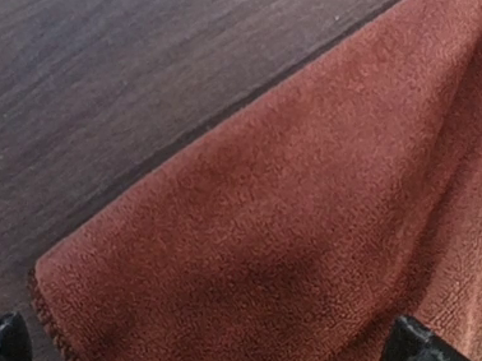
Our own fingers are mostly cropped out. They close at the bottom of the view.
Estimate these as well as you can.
The gripper's remaining advance to be level with the cloth at (x=416, y=175) is 5 centimeters.
The arm's lateral step to align the jaws with the cloth at (x=416, y=175) is 7 centimeters to the right.
In the wrist camera frame, the gripper points at the cloth at (x=416, y=175) by going up.
